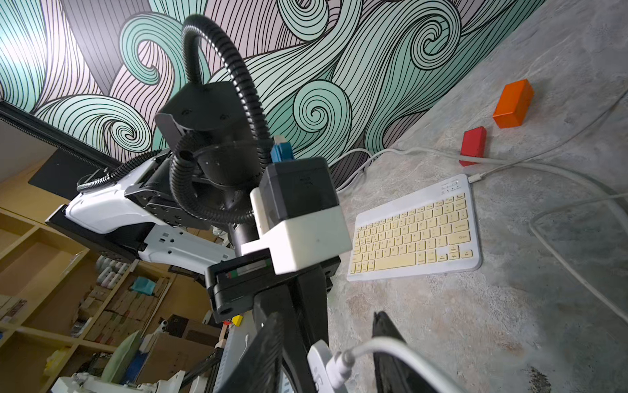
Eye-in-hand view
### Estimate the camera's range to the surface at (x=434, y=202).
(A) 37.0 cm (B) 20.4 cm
A

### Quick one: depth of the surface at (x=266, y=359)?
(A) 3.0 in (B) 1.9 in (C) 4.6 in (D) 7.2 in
A

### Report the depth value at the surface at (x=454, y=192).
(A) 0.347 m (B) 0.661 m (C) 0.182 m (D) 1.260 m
A

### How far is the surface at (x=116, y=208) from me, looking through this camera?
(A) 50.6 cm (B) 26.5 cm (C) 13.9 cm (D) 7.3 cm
B

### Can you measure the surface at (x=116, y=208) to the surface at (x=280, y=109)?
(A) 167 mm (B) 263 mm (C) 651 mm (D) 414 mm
D

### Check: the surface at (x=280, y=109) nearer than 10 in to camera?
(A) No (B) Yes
A

